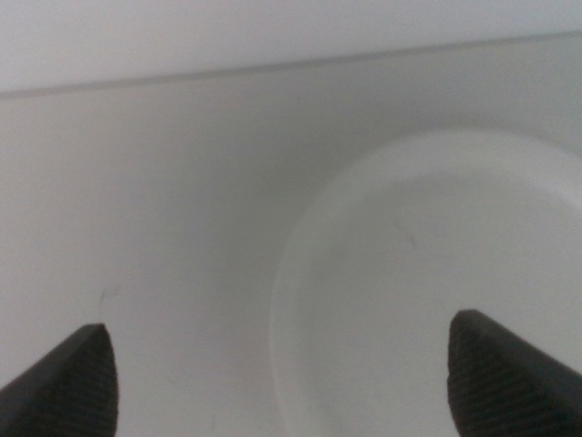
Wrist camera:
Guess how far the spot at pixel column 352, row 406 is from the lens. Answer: 23.2 centimeters.
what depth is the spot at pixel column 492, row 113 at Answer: 30.2 centimeters.
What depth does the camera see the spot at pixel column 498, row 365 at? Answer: 9.6 centimeters.
